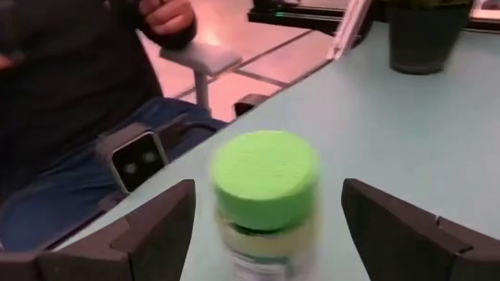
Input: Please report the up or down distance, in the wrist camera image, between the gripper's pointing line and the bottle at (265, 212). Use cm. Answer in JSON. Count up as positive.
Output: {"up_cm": -0.6}
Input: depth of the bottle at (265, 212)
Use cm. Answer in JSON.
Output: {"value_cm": 10.6}
